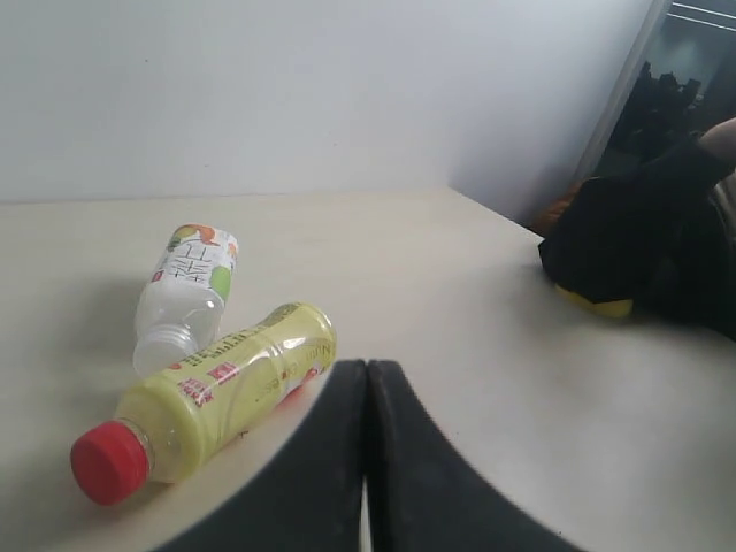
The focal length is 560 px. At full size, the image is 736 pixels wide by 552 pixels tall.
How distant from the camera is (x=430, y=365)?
0.53 metres

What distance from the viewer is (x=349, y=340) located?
0.53m

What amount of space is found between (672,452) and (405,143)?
605 millimetres

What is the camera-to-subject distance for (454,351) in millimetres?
564

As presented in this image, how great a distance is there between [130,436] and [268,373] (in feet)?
0.32

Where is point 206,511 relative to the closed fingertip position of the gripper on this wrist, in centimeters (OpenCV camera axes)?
(-9.4, 11.9, 21.1)

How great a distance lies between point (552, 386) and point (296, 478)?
52.9 cm

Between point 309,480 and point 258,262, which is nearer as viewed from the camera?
point 309,480

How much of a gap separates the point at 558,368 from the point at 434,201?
0.47 meters

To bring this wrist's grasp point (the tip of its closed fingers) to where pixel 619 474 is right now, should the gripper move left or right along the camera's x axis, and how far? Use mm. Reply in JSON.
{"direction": "right", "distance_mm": 203}

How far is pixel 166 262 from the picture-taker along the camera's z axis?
45.2 centimetres

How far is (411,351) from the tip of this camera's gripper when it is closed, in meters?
0.43

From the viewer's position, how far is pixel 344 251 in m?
0.71

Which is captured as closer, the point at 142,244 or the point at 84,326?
the point at 84,326

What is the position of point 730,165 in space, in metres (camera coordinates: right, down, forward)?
(0.400, -0.094, 0.627)

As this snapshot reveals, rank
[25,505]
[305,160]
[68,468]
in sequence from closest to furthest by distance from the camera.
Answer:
[25,505] < [68,468] < [305,160]

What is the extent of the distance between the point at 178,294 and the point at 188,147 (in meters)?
0.32

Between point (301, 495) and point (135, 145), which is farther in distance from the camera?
point (135, 145)

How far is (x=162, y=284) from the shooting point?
424 mm

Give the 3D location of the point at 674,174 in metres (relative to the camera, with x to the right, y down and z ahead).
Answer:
(0.353, -0.087, 0.654)

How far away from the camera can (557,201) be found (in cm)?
140.6

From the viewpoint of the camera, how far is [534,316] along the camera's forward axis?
27.05 inches

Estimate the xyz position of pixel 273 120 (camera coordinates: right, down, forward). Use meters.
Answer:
(-0.123, -0.173, 0.750)

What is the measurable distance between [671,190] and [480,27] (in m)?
0.43

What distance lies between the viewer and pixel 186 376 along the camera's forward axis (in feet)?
1.10

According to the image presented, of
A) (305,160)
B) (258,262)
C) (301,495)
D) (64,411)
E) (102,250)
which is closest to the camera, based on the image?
(301,495)

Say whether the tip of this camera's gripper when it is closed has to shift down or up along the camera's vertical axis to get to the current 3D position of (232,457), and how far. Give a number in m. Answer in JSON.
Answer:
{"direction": "down", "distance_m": 0.102}
